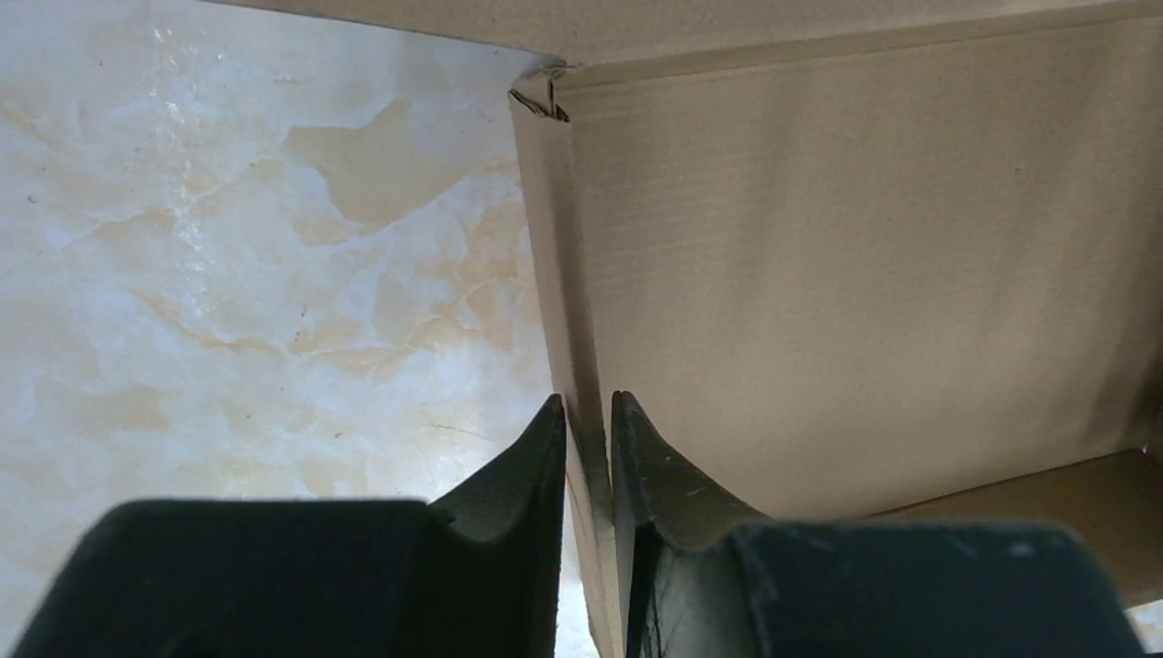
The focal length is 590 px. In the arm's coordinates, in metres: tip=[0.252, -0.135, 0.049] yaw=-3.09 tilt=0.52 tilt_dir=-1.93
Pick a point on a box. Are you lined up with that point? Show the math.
Box: pixel (841, 181)
Where the gripper would land: (573, 366)
Offset right in the image: about 0.084 m
Offset up in the image: about 0.048 m
Image right, in the arm's axes = (cos(yaw), sin(yaw)) = (cos(-3.09), sin(-3.09)) = (-0.999, -0.052)
Image up, in the arm's axes = (-sin(yaw), cos(yaw)) = (0.052, -0.999)
Move = offset right * image right + offset up * image up = 0.084 * (-0.999, -0.052) + 0.048 * (0.052, -0.999) = (-0.081, -0.052) m
Target = tip + move = (0.252, -0.135) + (-0.081, -0.052) = (0.171, -0.187) m
Distance to move = sqrt((-0.081)^2 + (-0.052)^2) = 0.096 m
Lined up (within 0.02 m)? 0.096 >= 0.02, so no
